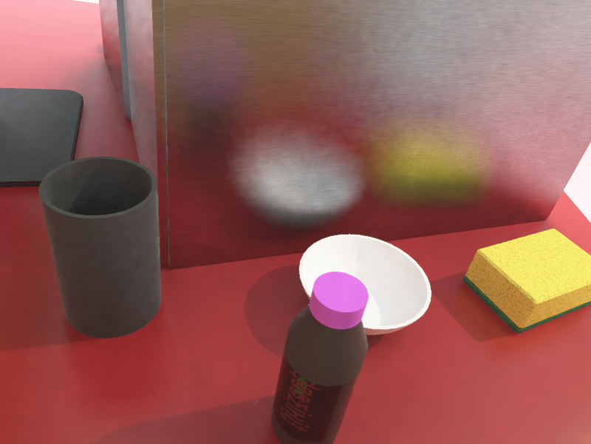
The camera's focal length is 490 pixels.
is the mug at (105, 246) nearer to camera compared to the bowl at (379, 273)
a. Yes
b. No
a. Yes
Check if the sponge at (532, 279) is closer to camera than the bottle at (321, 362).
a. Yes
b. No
b. No
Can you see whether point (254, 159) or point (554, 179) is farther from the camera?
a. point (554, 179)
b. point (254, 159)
a. point (554, 179)
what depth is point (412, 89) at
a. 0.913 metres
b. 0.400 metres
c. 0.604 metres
b. 0.400 metres
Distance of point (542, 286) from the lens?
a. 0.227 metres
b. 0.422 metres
b. 0.422 metres
